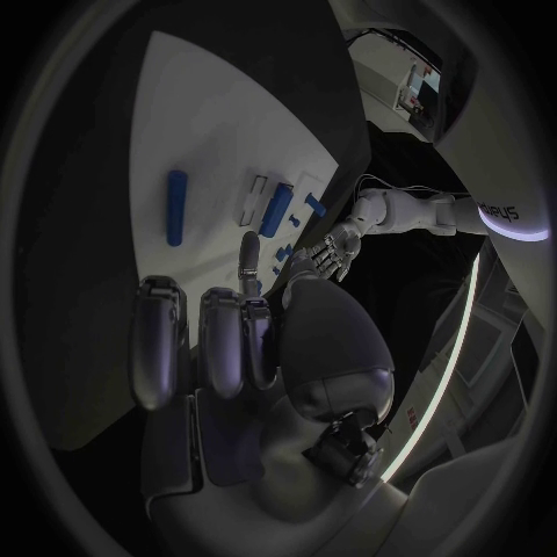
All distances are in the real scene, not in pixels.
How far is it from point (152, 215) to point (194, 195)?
0.126 ft

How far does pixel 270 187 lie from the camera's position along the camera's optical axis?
0.18 metres

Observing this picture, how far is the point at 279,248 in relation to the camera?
1.230ft

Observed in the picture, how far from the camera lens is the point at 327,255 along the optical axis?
419mm

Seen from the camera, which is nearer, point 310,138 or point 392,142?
point 310,138

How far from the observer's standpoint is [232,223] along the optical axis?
182 millimetres

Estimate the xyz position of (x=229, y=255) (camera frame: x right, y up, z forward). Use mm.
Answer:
(-64, 25, 214)

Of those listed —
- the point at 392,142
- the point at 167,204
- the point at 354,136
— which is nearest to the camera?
the point at 167,204

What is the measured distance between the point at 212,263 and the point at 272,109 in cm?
16.1

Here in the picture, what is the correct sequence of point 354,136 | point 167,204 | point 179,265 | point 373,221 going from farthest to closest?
point 373,221 > point 354,136 > point 179,265 > point 167,204

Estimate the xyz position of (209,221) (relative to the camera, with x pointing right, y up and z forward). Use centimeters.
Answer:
(-6.8, 4.8, 15.1)

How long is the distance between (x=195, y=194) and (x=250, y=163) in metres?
0.06

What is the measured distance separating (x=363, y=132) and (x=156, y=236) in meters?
0.51

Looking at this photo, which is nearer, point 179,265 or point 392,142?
point 179,265

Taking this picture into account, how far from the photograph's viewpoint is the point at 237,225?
0.624 ft

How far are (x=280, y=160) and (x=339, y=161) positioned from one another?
238mm

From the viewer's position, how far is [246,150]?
13.1cm

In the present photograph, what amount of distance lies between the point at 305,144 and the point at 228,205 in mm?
137

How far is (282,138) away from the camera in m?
0.15

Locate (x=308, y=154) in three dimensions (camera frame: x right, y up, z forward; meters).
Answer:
(0.052, 0.155, 0.213)

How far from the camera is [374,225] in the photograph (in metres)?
0.41

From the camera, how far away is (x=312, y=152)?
219mm
